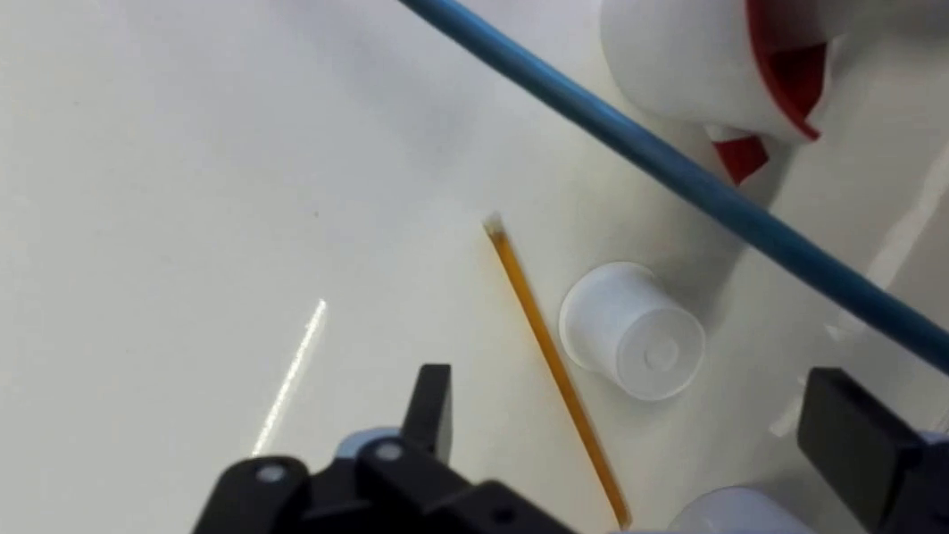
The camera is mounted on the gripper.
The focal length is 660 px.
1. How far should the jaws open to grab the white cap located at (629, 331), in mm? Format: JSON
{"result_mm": 40}
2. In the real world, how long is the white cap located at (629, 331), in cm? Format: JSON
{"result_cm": 6.1}
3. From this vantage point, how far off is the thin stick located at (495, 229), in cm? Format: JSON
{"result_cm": 26.1}
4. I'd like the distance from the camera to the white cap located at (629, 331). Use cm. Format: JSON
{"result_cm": 23.8}
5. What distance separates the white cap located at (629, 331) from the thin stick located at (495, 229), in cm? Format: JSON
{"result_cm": 6.8}
